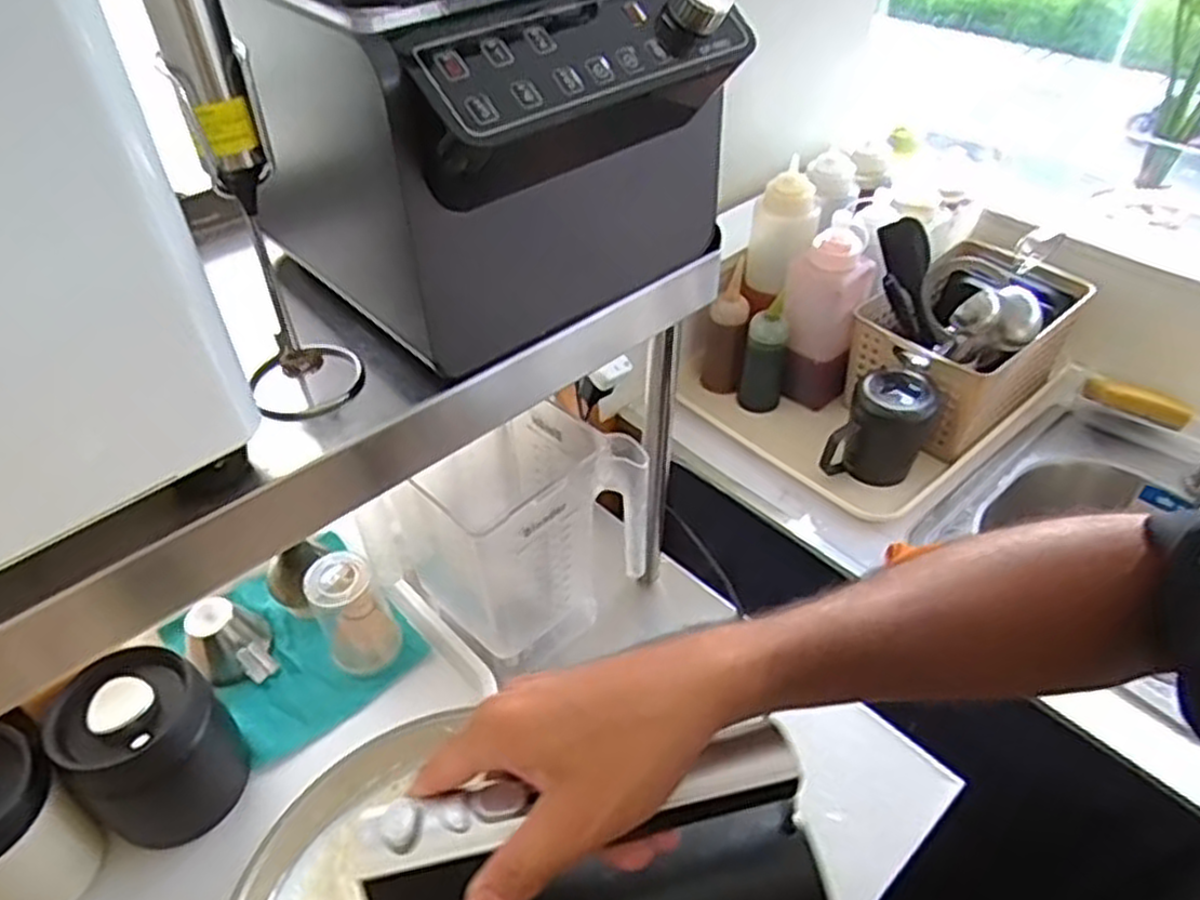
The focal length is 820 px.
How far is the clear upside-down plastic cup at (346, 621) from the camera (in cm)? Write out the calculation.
Edge pixels: (322, 556), (379, 672)
Actual size ~ 11.2 cm
Size in the image = sqrt((379 - 322)**2 + (672 - 556)**2) = 129 px
Distance = focal length * actual size / size in the image = 820 * 11.2 / 129 = 71.2 cm
